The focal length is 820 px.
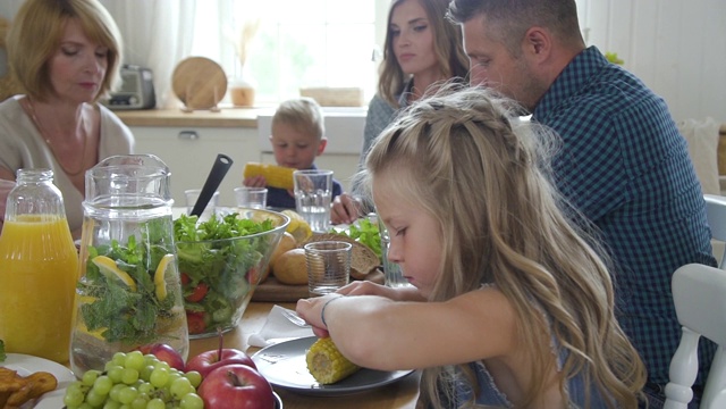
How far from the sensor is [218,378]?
2.80 feet

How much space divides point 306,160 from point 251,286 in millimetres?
1720

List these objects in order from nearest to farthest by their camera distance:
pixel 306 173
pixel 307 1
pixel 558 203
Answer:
pixel 558 203 < pixel 306 173 < pixel 307 1

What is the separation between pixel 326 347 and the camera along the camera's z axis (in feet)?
3.49

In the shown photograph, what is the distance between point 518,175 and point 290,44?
11.6 ft

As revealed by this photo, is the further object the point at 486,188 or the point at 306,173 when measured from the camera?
the point at 306,173

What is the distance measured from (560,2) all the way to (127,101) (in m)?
3.00

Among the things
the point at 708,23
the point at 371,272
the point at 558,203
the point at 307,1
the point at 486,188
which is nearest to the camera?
the point at 486,188

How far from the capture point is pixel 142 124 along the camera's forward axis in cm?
393

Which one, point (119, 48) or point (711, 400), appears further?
point (119, 48)

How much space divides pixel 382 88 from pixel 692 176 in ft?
4.56

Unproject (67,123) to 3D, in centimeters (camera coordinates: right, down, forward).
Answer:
(-90, -25, 248)

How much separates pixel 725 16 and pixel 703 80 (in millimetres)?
288

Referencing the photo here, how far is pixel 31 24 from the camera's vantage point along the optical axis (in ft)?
7.49

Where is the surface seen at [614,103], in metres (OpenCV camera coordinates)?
(0.43, -0.17, 1.38)

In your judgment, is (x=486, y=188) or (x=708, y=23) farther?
(x=708, y=23)

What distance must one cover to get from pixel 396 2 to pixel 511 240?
1.66 m

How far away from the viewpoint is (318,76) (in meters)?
4.41

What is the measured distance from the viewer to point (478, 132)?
3.38ft

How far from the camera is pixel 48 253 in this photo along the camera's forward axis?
3.64 ft

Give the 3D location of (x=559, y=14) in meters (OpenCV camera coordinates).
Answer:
(0.38, -0.37, 1.58)

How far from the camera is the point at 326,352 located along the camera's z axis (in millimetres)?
1053

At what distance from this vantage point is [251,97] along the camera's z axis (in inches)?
170
